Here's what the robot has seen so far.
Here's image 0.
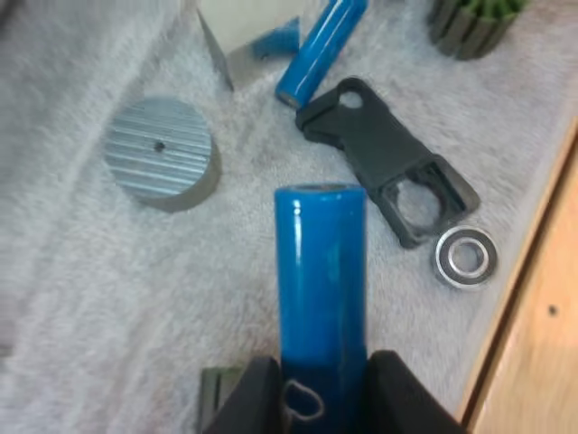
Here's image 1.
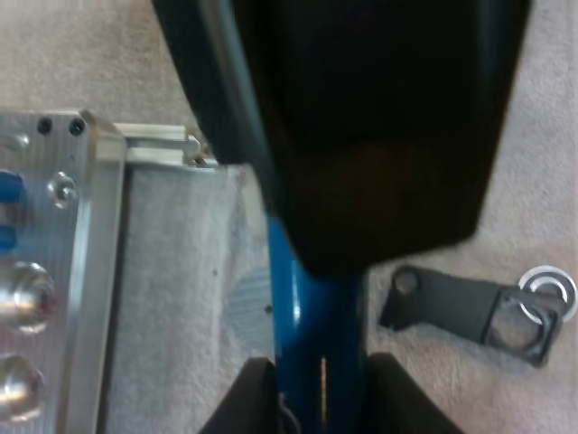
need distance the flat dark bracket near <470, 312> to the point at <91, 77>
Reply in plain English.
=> Somewhere around 30.0 cm.
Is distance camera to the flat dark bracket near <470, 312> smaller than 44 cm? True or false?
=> true
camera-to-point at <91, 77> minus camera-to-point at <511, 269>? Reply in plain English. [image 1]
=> The point at <91, 77> is farther by 7.4 cm.
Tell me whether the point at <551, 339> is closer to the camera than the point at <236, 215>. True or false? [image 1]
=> true
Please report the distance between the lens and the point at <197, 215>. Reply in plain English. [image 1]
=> 36.7 cm.
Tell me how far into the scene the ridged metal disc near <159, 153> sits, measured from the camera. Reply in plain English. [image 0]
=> Close to 25.4 cm.
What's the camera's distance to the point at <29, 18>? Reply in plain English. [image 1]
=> About 40.9 cm.
